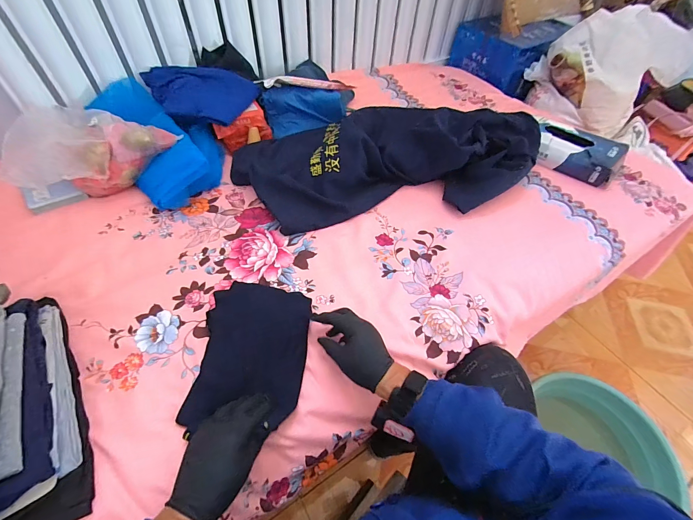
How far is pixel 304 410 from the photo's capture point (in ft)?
1.44

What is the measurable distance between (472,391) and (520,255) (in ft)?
1.15

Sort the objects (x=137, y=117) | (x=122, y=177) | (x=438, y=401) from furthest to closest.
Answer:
(x=137, y=117) → (x=122, y=177) → (x=438, y=401)

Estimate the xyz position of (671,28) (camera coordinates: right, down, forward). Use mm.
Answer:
(1033, -734, 1009)

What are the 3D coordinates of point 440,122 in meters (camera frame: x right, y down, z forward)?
(0.209, -0.306, 0.705)

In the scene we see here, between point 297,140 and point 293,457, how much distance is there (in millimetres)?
642

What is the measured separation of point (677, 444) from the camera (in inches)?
33.88

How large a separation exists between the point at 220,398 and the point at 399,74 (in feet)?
3.71

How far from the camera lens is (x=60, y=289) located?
0.54 metres

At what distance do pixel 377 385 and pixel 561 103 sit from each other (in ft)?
3.77

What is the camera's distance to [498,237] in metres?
0.64

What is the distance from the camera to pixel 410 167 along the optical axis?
69.3 centimetres

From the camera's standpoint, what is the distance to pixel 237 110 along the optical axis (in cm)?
76.1

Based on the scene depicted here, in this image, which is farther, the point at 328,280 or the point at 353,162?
the point at 353,162

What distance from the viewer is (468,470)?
1.076 feet

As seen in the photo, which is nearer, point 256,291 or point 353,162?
point 256,291

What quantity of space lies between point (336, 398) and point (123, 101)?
84.6cm

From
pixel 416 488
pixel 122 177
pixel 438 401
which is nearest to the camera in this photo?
pixel 438 401

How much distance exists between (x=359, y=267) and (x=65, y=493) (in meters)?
0.48

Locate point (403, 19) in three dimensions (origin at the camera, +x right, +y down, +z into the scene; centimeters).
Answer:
(19.3, -80.5, 106.6)

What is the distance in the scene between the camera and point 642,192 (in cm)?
71.8

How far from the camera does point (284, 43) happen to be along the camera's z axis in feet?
3.00

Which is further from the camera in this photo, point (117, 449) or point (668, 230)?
point (668, 230)
